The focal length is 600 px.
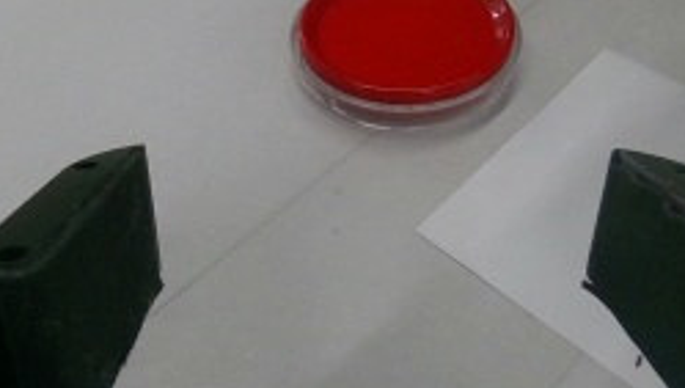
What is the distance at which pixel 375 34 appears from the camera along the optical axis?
0.21m

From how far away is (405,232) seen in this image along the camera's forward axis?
178mm

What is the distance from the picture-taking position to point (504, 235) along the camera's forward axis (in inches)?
6.92

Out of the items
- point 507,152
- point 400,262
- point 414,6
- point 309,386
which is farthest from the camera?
point 414,6

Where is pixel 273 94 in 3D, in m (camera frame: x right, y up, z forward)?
(-0.025, 0.035, 0.217)

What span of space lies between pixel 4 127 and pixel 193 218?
0.280 ft

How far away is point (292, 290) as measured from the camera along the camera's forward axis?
0.550ft

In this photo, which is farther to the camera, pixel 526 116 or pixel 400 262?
pixel 526 116

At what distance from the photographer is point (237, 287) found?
6.65 inches

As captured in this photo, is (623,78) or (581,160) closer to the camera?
(581,160)

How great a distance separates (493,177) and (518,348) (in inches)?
2.25

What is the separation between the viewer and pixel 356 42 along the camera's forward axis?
0.695 ft

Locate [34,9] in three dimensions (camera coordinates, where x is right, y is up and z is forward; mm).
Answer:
(-130, 77, 255)

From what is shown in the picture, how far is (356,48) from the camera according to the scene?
210 mm

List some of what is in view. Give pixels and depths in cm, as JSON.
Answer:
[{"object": "red filling", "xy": [408, 37], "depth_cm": 21.3}]

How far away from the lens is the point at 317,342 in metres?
0.16

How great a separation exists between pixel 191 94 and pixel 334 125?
2.16 inches

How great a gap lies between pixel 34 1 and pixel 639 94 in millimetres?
243
